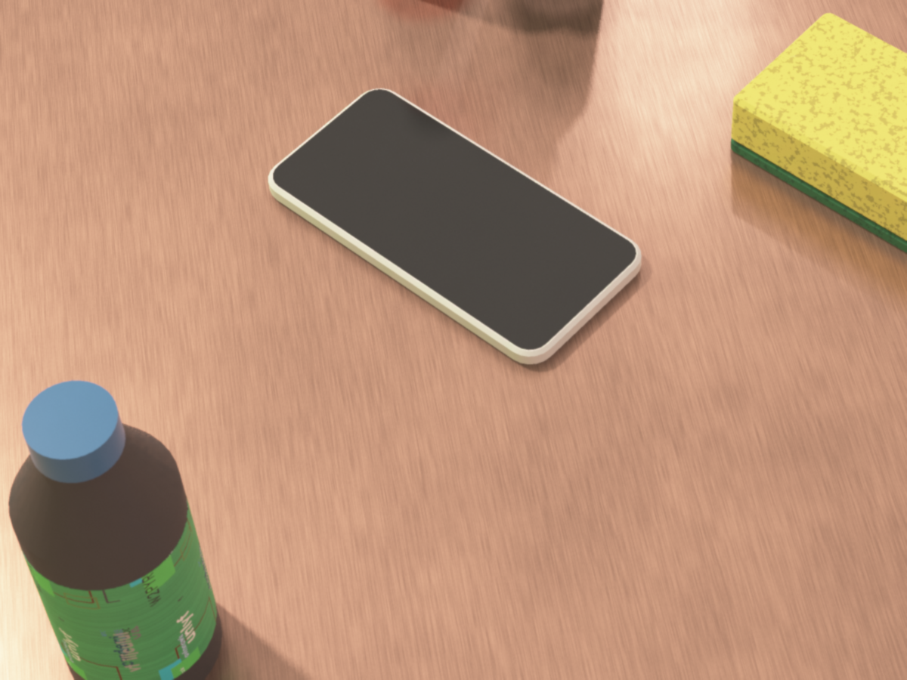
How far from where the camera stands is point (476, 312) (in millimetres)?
864

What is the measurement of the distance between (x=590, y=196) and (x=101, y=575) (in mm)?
298

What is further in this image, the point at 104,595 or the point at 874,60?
the point at 874,60

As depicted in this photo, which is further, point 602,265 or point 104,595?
point 602,265

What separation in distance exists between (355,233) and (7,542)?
0.615ft

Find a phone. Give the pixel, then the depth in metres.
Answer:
[456, 224], 0.892 metres

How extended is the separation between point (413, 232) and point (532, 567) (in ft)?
0.53

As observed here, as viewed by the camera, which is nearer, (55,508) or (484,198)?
(55,508)

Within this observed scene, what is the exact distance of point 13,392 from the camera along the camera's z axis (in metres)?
0.86

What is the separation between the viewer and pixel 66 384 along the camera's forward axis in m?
0.69

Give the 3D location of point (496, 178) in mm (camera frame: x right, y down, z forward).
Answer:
(18, -66, 905)

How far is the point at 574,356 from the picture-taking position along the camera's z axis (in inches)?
33.79

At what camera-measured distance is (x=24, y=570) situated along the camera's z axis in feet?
2.67

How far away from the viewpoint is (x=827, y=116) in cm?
88.5

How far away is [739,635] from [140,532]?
22.0 centimetres

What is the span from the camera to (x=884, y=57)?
35.55 inches

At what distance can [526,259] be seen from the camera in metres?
0.88

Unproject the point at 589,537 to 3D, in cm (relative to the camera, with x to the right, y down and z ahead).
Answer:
(5.0, 7.2, 80.7)
